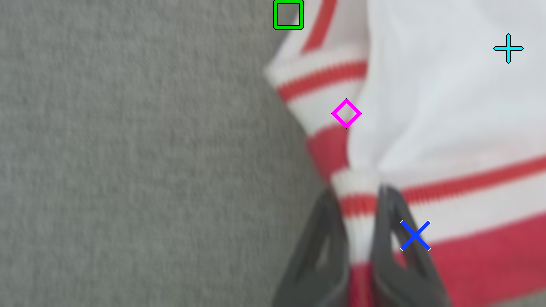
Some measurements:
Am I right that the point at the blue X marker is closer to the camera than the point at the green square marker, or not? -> Yes.
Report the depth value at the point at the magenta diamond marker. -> ~11.5cm.
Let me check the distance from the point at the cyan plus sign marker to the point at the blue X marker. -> ~7.9cm.
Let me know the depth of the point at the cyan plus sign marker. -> ~13.8cm.
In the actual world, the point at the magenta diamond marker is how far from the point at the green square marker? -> ~6.1cm.
